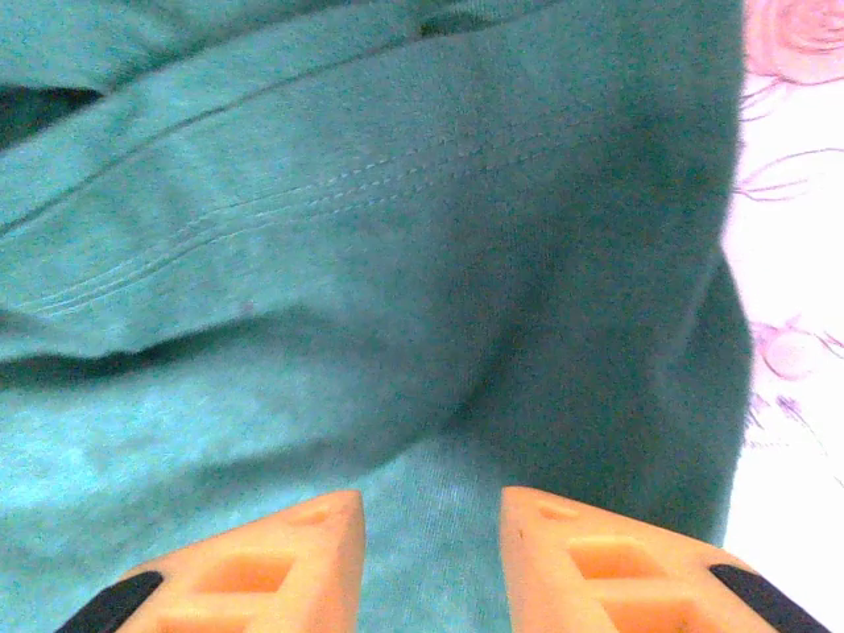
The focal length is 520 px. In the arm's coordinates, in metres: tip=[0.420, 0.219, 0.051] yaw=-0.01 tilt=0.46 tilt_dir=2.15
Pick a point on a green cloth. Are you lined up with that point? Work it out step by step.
Green cloth: pixel (385, 249)
Spot straight below the gripper: (448, 486)
Gap right in the picture ~ -0.009 m
Gap up in the picture ~ 0.048 m
Picture right, in the arm's axes = (cos(yaw), sin(yaw)) = (cos(-0.01), sin(-0.01)) = (1.000, -0.010)
Picture up, in the arm's axes = (-sin(yaw), cos(yaw)) = (0.010, 1.000)
Move = gap right * picture right + gap up * picture up = -0.009 * (1.000, -0.010) + 0.048 * (0.010, 1.000) = (-0.009, 0.048) m
Goal = tip + move = (0.420, 0.219) + (-0.009, 0.048) = (0.411, 0.267) m
Distance to move = sqrt((-0.009)**2 + 0.048**2) = 0.049 m
Lined up (within 0.02 m)? 0.049 >= 0.02, so no
